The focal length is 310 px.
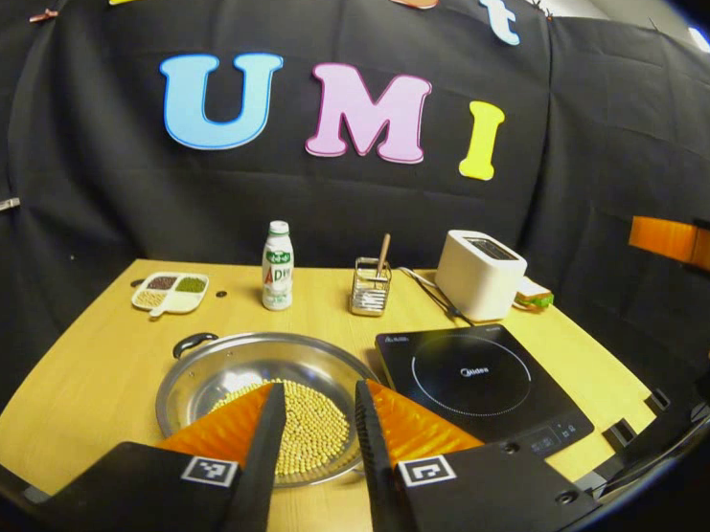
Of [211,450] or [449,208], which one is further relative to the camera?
[449,208]

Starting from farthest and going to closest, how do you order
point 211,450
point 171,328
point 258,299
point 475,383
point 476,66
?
point 476,66 > point 258,299 > point 171,328 > point 475,383 > point 211,450

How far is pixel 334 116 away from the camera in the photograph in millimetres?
745

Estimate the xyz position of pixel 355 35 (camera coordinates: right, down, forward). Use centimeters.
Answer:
(3.0, -72.9, 63.2)

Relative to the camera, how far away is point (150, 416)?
1.013ft

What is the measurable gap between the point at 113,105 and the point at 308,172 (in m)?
0.620

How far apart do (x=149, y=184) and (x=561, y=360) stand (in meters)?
1.117

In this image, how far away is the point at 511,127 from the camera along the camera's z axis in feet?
2.891

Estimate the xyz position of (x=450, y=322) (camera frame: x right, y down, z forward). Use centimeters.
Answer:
(21.3, 14.4, 64.7)

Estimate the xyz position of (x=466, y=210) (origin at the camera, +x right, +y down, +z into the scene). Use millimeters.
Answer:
(379, -202, 972)

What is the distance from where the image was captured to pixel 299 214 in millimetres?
850

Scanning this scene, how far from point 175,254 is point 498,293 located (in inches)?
33.30

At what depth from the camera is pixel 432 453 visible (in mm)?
87

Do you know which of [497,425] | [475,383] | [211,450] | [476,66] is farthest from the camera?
[476,66]

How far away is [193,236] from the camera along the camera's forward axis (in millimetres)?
781

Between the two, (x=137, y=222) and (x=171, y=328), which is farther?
(x=137, y=222)

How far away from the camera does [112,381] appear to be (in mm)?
337

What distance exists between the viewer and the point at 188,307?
55.2 cm

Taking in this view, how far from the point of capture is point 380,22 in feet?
2.031

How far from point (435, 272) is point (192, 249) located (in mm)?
715

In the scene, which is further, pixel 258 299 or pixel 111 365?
pixel 258 299

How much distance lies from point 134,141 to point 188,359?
0.683m

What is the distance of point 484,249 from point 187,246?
0.793 m
